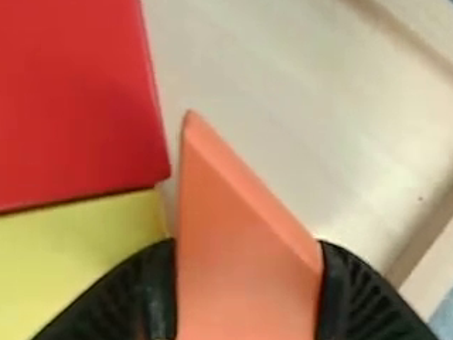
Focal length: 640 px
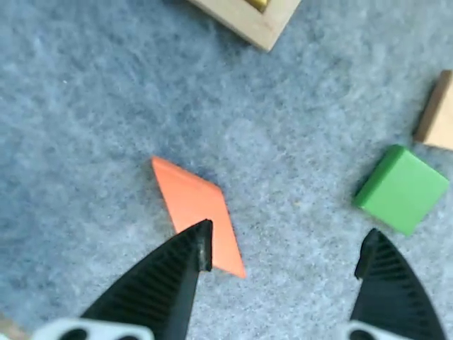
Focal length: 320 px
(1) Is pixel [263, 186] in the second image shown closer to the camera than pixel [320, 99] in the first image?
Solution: nope
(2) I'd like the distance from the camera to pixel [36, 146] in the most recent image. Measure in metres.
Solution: about 0.131 m
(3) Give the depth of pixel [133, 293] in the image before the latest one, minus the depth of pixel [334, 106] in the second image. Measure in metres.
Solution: -0.041 m
